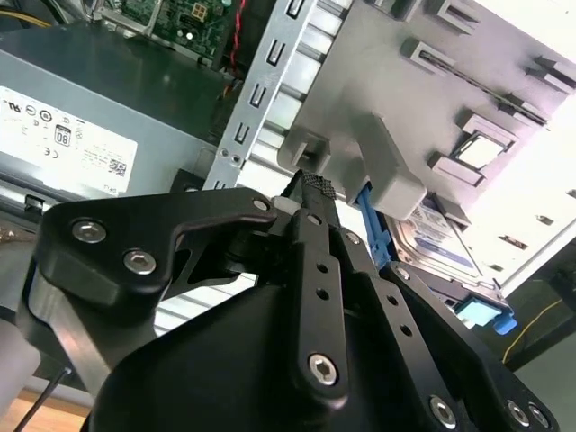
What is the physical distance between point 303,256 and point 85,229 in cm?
5.1

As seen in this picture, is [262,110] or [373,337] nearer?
[373,337]

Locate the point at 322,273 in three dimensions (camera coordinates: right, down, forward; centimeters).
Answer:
(0.9, 1.5, 9.1)

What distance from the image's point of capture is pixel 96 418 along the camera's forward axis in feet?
0.160

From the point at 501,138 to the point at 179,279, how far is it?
35.5cm

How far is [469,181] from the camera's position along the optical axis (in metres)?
0.369

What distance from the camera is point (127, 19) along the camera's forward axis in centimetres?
28.5

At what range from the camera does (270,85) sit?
17.4 cm

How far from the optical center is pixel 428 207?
14.27 inches

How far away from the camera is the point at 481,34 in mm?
303

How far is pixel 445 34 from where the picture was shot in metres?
0.304

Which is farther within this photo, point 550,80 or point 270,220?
point 550,80

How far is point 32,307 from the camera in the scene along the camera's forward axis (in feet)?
0.251

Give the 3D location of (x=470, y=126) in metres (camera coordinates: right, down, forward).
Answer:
(0.175, -0.084, 0.337)

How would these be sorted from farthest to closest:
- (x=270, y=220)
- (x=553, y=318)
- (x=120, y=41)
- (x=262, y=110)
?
(x=553, y=318) → (x=120, y=41) → (x=262, y=110) → (x=270, y=220)

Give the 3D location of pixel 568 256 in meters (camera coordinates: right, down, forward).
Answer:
(1.132, 0.171, 1.416)

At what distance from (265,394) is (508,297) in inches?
72.80

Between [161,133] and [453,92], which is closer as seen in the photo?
[161,133]

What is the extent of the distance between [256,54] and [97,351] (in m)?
0.145

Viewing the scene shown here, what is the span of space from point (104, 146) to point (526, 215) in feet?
1.429

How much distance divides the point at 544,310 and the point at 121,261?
2002 mm

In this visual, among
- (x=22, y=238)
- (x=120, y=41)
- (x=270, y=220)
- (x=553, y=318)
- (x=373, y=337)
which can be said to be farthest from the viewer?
(x=553, y=318)

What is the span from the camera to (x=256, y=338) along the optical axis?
7.2cm
